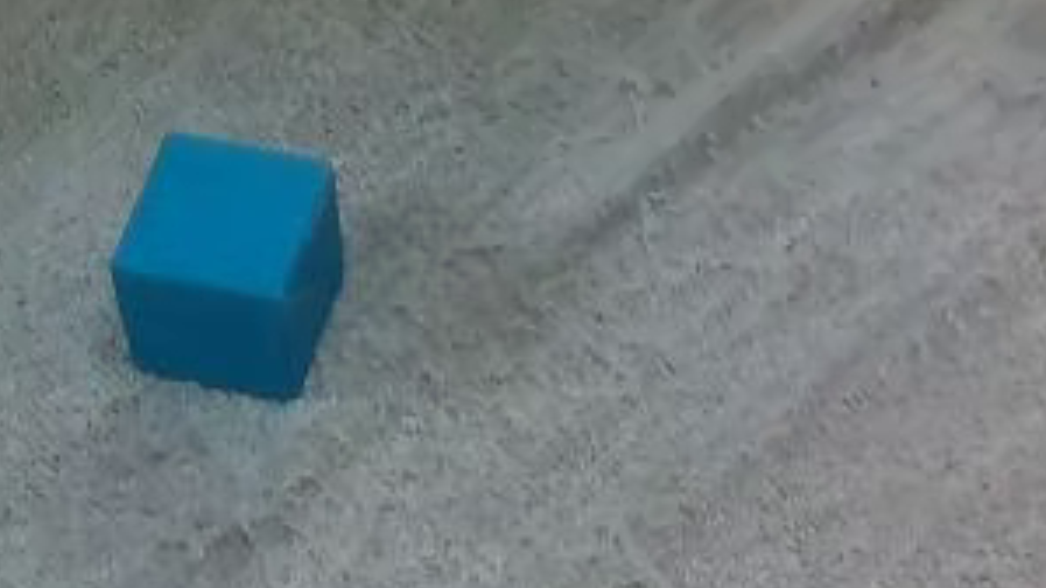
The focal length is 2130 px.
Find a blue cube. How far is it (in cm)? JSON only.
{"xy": [229, 260], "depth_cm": 44.5}
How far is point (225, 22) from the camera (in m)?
0.544
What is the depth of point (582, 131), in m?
0.515
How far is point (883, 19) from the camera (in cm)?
52.7
